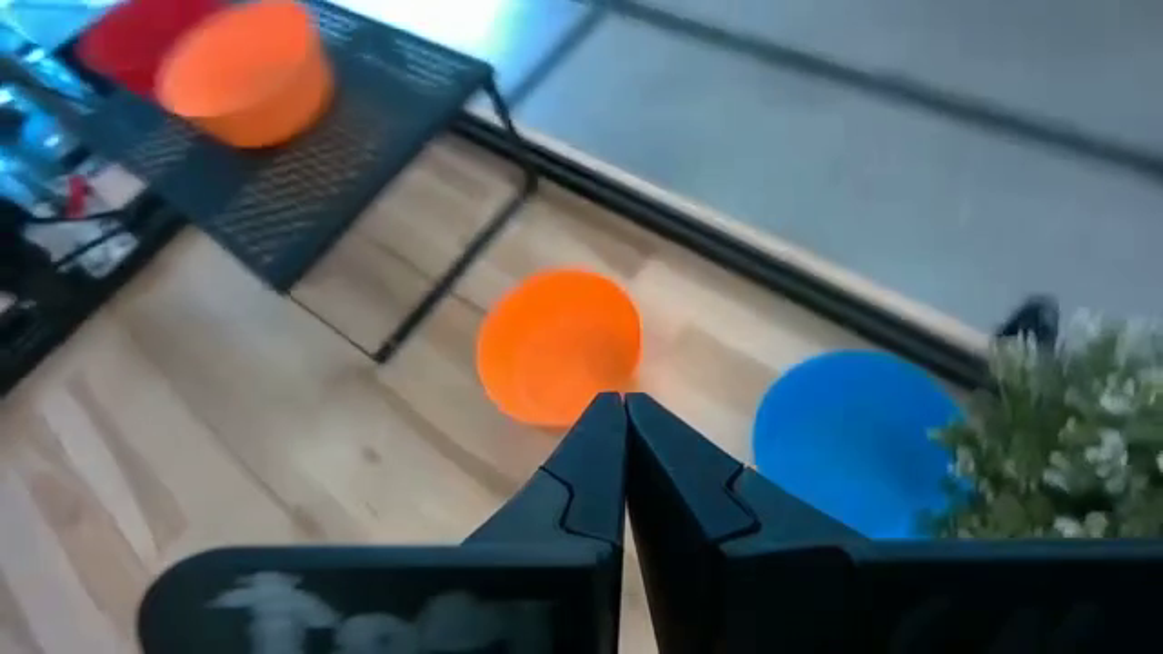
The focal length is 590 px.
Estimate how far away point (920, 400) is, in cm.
35.1
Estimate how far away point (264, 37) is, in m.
0.433
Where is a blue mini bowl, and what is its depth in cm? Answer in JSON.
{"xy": [854, 407], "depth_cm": 37.6}
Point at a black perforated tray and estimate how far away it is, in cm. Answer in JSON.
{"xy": [277, 198], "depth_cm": 41.0}
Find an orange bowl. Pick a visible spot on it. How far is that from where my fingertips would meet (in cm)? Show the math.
Where the fingertips would meet: at (635, 424), depth ≈ 10.9 cm
Orange bowl: at (244, 75), depth ≈ 42.5 cm
Ahead = object depth - fingertip depth = 42.5 - 10.9 = 31.6 cm
Right of the fingertips ≈ -25.2 cm
Down from the fingertips ≈ -19.8 cm
Total distance = √(ahead² + right² + down²) = √(31.6² + (-25.2)² + (-19.8)²) = 45.0 cm
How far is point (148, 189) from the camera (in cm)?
63.3
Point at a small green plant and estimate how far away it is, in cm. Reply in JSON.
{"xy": [1056, 444], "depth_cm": 23.3}
